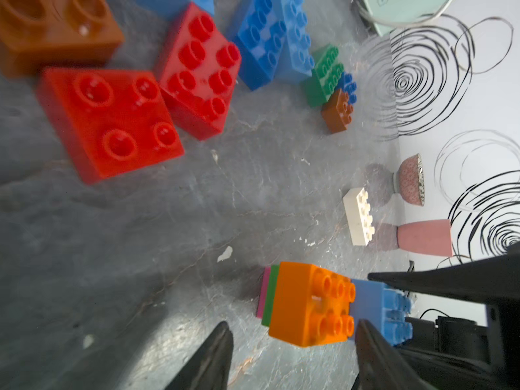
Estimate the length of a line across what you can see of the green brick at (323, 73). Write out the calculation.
Actual span ≈ 6.7 cm
Opposite edges: (311, 106), (334, 45)
Apparent span = √((334 - 311)² + (106 - 45)²) = 65 px
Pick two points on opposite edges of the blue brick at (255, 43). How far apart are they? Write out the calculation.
Actual span ≈ 3.7 cm
Opposite edges: (226, 35), (281, 51)
Apparent span = √((281 - 226)² + (51 - 35)²) = 57 px
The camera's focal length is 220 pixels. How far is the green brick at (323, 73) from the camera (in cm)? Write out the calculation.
Distance = focal length · actual span / apparent span = 220 · 6.7 / 65 = 22.7 cm
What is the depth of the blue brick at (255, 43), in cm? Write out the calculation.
Distance = focal length · actual span / apparent span = 220 · 3.7 / 57 = 14.3 cm
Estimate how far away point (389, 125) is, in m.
0.561
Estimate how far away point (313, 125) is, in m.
0.231
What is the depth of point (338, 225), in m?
0.263
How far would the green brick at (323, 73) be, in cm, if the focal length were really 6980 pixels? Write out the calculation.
Distance = focal length · actual span / apparent span = 6980 · 6.7 / 65 = 719.5 cm
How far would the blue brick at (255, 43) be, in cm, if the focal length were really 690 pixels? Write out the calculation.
Distance = focal length · actual span / apparent span = 690 · 3.7 / 57 = 44.8 cm
